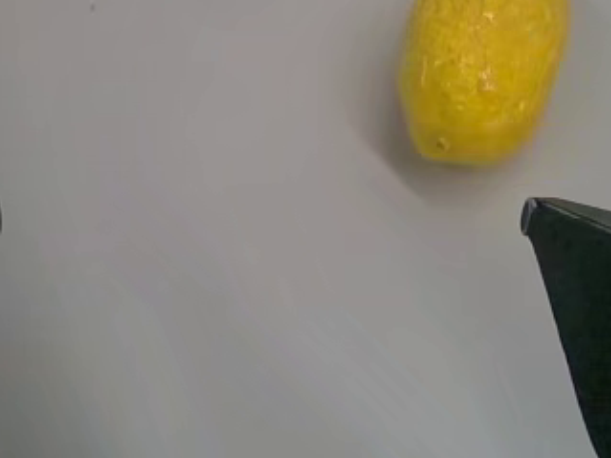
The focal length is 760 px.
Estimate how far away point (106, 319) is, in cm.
22.6
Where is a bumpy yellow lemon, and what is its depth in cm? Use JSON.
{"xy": [487, 23], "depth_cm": 21.1}
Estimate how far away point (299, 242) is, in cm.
23.3
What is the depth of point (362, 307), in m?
0.218
